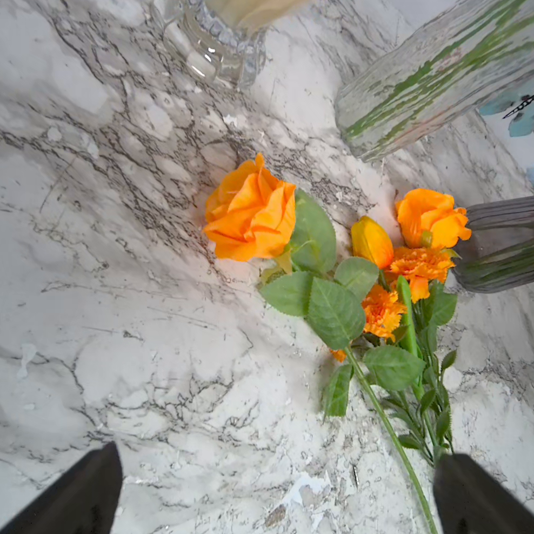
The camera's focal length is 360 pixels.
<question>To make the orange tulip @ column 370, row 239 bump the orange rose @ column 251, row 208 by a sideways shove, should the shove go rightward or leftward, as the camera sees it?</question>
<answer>leftward</answer>
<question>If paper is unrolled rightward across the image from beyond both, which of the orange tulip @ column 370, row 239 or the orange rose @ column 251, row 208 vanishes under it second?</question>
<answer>the orange tulip</answer>
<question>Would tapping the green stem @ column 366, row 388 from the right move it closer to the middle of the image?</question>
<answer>yes</answer>
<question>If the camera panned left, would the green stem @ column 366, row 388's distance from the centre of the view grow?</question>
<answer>yes</answer>
